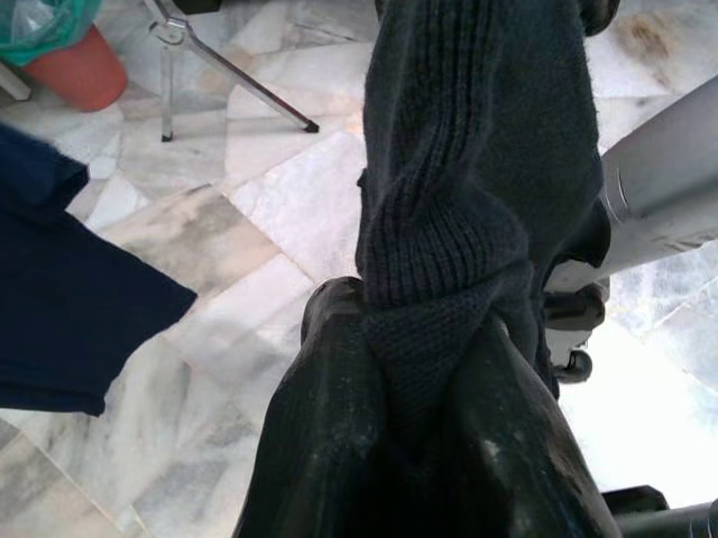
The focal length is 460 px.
(1) Okay, pixel [451, 161] versus pixel [205, 169]: which one's closer to the camera?
A) pixel [205, 169]
B) pixel [451, 161]
Solution: B
(2) Okay, pixel [687, 396] versus pixel [564, 284]: which one's closer to the camera?
A) pixel [564, 284]
B) pixel [687, 396]
Solution: A
(3) Okay, pixel [156, 480] versus pixel [135, 123]: which one's closer to the camera?
A) pixel [135, 123]
B) pixel [156, 480]
Solution: B
(4) Let me know the depth of pixel [113, 516].
A) 33.4 inches
B) 16.3 inches
Solution: A
